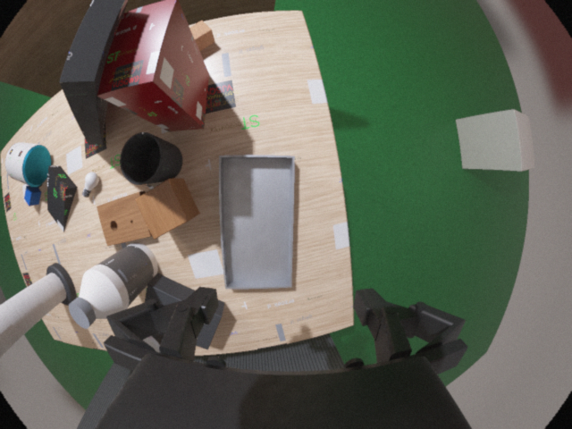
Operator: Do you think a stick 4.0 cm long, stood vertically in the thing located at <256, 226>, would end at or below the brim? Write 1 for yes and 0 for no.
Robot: 0
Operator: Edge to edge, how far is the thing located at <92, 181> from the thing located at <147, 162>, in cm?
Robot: 9.5
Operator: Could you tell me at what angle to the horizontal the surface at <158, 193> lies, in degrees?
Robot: 0
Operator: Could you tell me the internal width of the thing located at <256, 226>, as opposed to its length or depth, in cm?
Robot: 8.6
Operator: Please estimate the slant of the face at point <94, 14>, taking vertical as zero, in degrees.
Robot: 51
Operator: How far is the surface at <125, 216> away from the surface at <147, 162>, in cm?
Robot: 8.1
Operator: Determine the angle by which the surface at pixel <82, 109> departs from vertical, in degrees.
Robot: 0
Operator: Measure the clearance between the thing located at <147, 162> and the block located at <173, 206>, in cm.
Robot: 0.5
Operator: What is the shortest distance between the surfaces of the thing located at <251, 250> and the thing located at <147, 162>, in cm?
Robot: 5.3
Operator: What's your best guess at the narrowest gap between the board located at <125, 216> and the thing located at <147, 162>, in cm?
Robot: 2.4
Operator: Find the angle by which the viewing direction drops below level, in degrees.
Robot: 77
